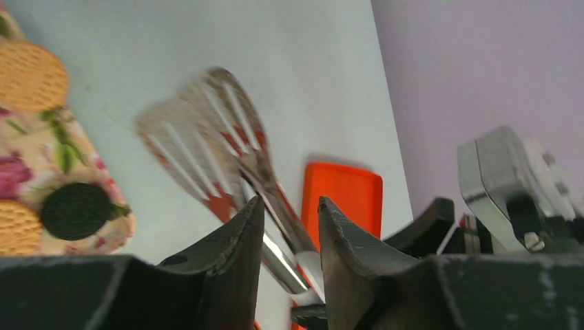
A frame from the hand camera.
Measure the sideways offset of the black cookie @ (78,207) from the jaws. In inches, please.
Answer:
left 6.7
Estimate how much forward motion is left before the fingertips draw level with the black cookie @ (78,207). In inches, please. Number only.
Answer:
1.6
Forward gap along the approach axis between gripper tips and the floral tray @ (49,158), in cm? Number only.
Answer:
7.0
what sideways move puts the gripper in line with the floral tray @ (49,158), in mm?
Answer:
left 189
